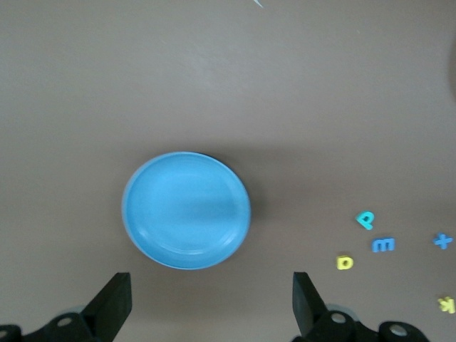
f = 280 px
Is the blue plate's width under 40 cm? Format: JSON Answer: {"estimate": true}
